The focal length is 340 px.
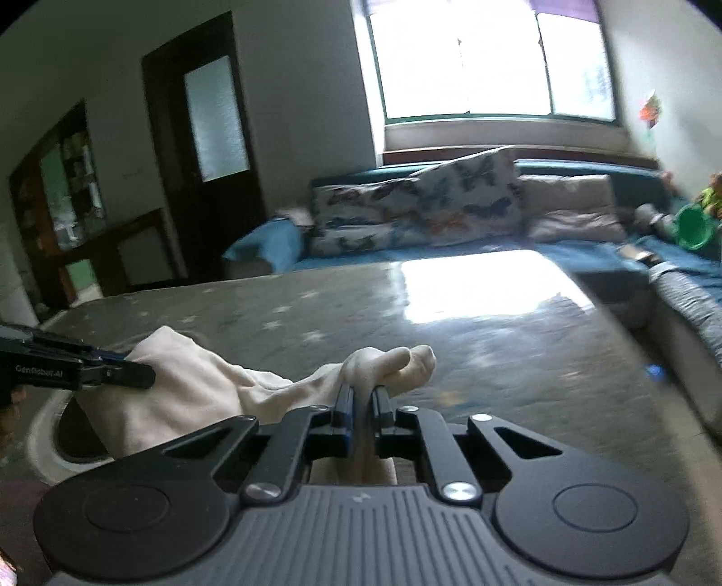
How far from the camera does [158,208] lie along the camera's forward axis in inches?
86.28

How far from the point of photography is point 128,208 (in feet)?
7.321

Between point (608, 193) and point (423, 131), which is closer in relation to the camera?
point (608, 193)

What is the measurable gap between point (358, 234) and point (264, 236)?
0.469 m

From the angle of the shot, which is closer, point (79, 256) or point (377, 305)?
point (377, 305)

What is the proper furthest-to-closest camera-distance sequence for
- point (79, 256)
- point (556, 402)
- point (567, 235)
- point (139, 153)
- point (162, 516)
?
1. point (139, 153)
2. point (79, 256)
3. point (567, 235)
4. point (556, 402)
5. point (162, 516)

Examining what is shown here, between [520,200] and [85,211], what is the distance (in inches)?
152.25

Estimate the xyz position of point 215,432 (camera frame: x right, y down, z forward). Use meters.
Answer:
(-0.038, 0.031, 0.076)

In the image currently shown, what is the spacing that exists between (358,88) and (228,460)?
2.075 metres

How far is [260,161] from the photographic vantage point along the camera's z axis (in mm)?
1948

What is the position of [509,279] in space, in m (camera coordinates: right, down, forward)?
(0.211, -0.048, 0.452)

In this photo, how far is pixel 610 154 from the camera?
1.597 meters

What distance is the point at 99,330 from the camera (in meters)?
0.529

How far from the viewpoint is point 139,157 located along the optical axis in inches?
78.82

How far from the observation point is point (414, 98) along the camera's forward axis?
7.140 feet

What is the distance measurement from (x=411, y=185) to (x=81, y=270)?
3.866 meters

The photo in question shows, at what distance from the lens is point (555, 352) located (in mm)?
295

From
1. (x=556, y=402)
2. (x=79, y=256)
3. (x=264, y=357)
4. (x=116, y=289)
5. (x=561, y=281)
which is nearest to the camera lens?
(x=556, y=402)

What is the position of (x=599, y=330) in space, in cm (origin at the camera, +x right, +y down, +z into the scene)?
(26.5, 2.1, 30.9)

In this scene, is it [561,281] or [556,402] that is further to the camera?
[561,281]

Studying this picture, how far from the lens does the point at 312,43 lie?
59.04 inches

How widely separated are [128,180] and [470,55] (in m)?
2.911

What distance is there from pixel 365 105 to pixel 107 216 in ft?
7.956
